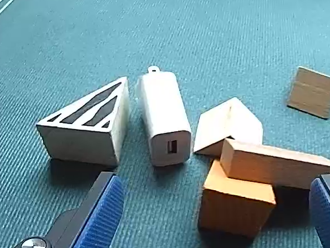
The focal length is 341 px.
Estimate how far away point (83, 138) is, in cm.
16.1
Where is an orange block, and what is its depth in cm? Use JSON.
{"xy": [236, 205], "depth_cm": 13.4}
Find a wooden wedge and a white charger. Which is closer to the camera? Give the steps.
Wooden wedge: at (314, 92), depth: about 22.0 cm
White charger: at (164, 120), depth: about 16.7 cm
Comparison: 16.7 < 22.0
Answer: white charger
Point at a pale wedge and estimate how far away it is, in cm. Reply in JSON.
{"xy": [228, 125], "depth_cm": 18.3}
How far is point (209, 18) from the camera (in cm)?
29.3
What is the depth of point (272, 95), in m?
0.229
